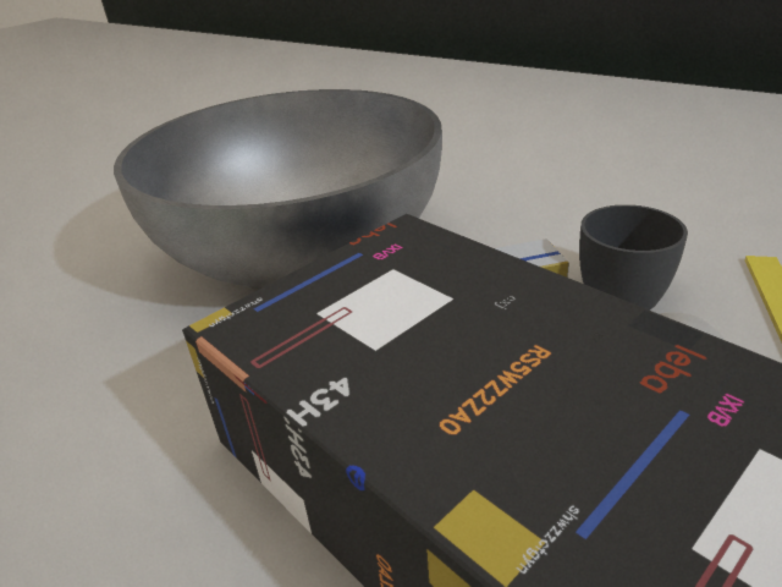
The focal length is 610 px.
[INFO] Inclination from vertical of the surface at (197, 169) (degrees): 24
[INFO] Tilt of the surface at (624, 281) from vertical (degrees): 7
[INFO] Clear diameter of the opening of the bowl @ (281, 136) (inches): 6.4
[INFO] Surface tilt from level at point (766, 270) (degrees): 0
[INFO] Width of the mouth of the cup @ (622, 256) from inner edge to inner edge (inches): 1.7
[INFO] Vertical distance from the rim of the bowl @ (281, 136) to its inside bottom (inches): 2.7
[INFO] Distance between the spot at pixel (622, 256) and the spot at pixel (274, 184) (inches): 9.0
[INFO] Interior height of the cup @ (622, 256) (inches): 1.2
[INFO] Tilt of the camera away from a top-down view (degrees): 56
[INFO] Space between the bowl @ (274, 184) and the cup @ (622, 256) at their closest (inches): 2.9
